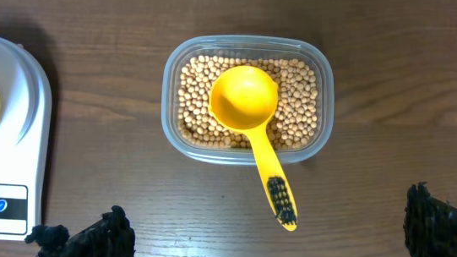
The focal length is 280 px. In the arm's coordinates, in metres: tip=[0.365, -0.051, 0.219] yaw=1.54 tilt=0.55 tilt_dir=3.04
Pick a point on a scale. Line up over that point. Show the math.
Scale: pixel (19, 133)
Where the gripper would land: (250, 180)
Error right in the image ≈ -0.244 m
Error up in the image ≈ 0.050 m
Image right, in the arm's axes = (cos(yaw), sin(yaw)) = (cos(1.54), sin(1.54)) = (0.031, 1.000)
Image up, in the arm's axes = (-sin(yaw), cos(yaw)) = (-1.000, 0.031)
Move = error right × image right + error up × image up = -0.244 × (0.031, 1.000) + 0.050 × (-1.000, 0.031) = (-0.058, -0.242) m
Goal = tip + move = (0.365, -0.051) + (-0.058, -0.242) = (0.307, -0.293) m
Length of the move = √((-0.058)² + (-0.242)²) = 0.249 m
Lined up to begin with (within 0.02 m)? 0.249 ≥ 0.02, so no
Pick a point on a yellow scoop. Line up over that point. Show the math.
Yellow scoop: pixel (242, 104)
Where the gripper would land: (250, 180)
Error right in the image ≈ -0.008 m
Error up in the image ≈ 0.078 m
Image right, in the arm's axes = (cos(yaw), sin(yaw)) = (cos(1.54), sin(1.54)) = (0.031, 1.000)
Image up, in the arm's axes = (-sin(yaw), cos(yaw)) = (-1.000, 0.031)
Move = error right × image right + error up × image up = -0.008 × (0.031, 1.000) + 0.078 × (-1.000, 0.031) = (-0.078, -0.006) m
Goal = tip + move = (0.365, -0.051) + (-0.078, -0.006) = (0.287, -0.057) m
Length of the move = √((-0.078)² + (-0.006)²) = 0.078 m
Lined up to begin with (within 0.02 m)? 0.078 ≥ 0.02, so no
